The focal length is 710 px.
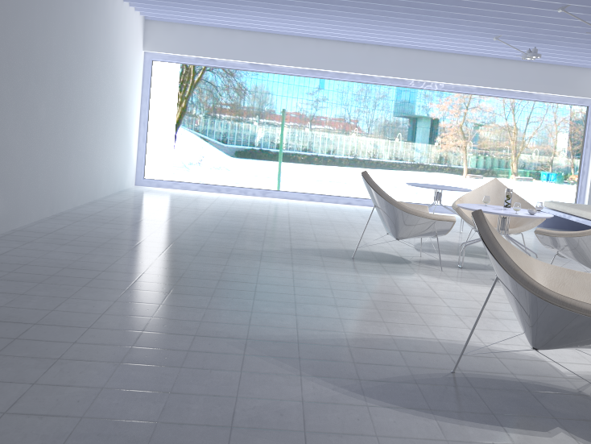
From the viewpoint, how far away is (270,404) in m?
2.70

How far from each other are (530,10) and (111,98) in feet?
16.6

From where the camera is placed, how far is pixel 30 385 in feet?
8.87

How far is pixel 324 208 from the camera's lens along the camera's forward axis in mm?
10169

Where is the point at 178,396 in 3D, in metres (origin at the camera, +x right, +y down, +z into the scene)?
(-0.44, 0.65, 2.71)

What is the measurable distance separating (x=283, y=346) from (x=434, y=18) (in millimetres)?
5826

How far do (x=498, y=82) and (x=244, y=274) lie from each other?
23.3 ft

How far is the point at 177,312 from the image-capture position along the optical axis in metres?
3.90

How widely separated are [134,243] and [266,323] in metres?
2.40

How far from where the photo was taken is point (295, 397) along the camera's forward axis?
2787mm

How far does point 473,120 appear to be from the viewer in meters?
12.5

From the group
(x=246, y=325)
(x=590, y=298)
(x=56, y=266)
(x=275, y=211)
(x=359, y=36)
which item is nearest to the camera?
(x=590, y=298)

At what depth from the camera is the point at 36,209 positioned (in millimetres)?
6595

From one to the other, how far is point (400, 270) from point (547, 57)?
19.9 ft

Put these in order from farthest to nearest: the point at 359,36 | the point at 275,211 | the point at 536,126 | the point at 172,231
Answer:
the point at 536,126 → the point at 359,36 → the point at 275,211 → the point at 172,231

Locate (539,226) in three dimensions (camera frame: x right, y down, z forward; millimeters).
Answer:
(3588, 72, 10340)

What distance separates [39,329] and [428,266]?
3.55 meters

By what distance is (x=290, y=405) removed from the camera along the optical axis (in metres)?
2.70

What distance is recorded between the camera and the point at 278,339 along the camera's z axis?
3542 millimetres

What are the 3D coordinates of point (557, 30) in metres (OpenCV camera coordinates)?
(2.95, -2.16, 7.85)

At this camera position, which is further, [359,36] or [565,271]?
[359,36]

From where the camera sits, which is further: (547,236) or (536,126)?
(536,126)

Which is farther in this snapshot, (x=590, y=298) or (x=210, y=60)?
(x=210, y=60)
